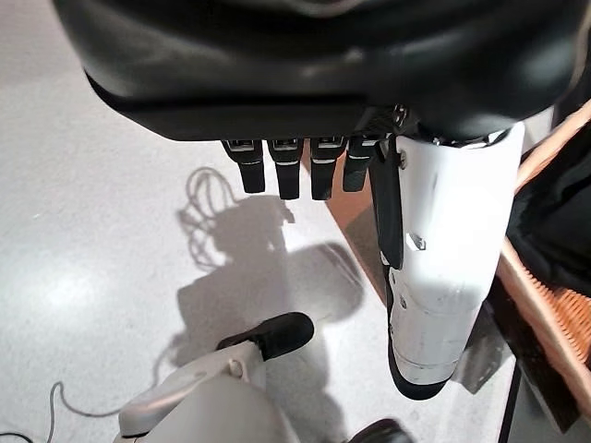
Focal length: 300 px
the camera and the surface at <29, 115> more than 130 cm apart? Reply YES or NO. NO
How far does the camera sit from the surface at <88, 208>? 49.8 cm
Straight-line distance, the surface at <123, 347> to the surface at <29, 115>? 42.8 cm
